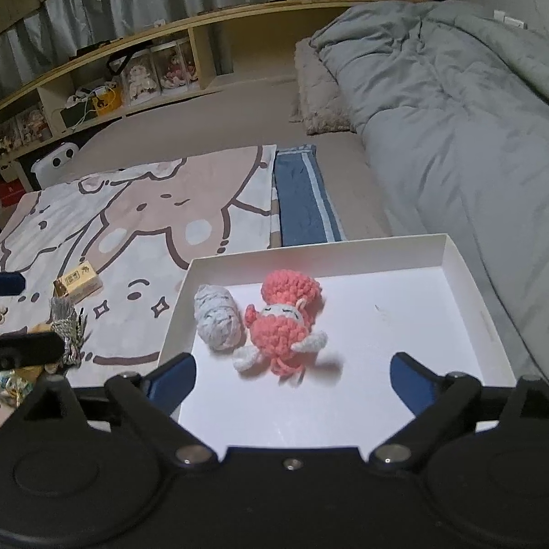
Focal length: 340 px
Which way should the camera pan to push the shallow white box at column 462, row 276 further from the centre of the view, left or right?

Left

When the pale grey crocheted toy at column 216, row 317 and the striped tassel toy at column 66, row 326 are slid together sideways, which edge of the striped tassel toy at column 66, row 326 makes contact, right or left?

Right

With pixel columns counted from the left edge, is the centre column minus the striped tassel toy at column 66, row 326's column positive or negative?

Positive

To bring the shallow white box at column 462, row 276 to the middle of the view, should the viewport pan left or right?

Right

